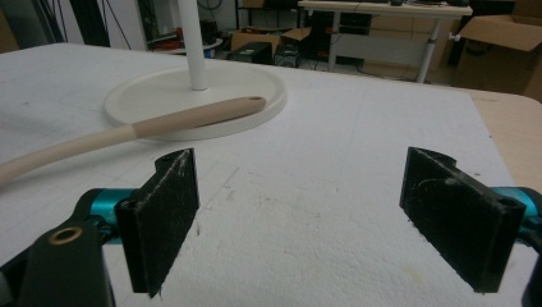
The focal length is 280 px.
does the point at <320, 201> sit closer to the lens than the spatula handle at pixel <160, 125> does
yes
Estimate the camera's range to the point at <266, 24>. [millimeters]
Roughly 3386 mm from the viewpoint.
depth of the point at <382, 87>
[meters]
Looks like 0.370 m.
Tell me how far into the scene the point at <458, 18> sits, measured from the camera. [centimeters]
It's about 121.0 cm away.
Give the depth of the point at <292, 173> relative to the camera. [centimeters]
Depth: 21.1 cm.
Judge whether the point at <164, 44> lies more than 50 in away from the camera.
yes
